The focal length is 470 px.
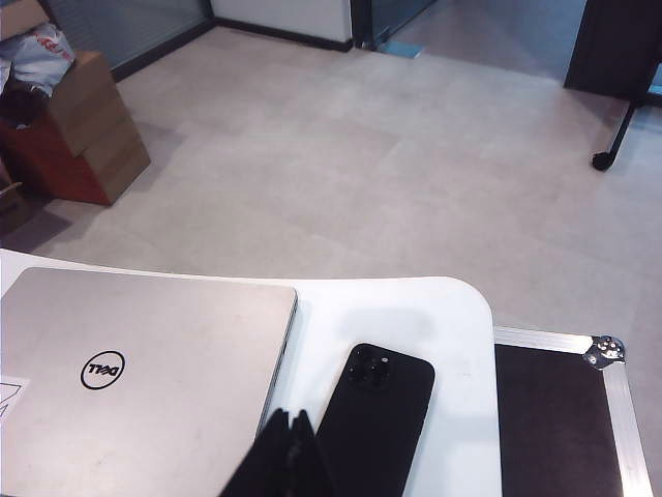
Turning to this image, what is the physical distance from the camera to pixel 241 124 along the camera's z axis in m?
2.065

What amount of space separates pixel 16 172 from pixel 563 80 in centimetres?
226.1

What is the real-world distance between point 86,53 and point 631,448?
1784 mm

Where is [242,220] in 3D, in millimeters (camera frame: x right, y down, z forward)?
(-328, -93, 1629)

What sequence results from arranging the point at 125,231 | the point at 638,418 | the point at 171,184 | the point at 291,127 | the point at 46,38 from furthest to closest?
the point at 291,127 → the point at 171,184 → the point at 125,231 → the point at 46,38 → the point at 638,418

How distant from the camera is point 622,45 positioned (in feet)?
5.960

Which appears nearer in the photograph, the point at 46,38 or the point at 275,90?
the point at 46,38

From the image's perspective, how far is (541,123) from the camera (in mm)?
1876

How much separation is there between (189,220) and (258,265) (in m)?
0.358

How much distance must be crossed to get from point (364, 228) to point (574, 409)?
3.360 feet

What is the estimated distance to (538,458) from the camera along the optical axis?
0.543m

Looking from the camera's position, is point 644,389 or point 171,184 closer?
point 644,389

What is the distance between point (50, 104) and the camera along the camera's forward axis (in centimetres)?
142.6

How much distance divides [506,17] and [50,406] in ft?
9.391

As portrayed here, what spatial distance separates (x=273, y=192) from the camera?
1720 mm

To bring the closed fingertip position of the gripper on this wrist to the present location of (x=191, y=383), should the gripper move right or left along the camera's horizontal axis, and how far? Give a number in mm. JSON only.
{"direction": "left", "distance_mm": 121}

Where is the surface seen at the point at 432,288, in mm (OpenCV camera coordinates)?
(102, 44, 500)

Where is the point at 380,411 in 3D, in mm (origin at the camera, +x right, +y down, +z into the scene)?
(37, 140, 401)

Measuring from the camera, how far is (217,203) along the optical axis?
67.12 inches

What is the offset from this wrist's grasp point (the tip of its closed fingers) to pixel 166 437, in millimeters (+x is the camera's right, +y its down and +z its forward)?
(-133, 120, 295)

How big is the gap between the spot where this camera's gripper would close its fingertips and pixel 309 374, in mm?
355

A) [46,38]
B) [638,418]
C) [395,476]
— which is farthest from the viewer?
[46,38]

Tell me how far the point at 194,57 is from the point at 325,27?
741mm

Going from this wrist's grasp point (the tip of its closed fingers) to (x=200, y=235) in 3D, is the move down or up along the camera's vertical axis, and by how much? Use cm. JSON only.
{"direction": "up", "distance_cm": 7.6}

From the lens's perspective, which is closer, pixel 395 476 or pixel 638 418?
pixel 395 476

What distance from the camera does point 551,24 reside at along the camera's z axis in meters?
2.497

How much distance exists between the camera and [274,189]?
1.729 metres
